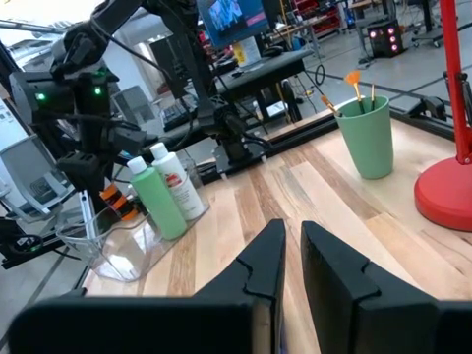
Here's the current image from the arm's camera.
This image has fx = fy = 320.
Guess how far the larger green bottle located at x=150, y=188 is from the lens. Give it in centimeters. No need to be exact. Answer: 57cm
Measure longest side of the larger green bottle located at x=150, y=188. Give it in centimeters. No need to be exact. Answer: 17cm
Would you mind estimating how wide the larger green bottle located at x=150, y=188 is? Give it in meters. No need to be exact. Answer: 0.05m
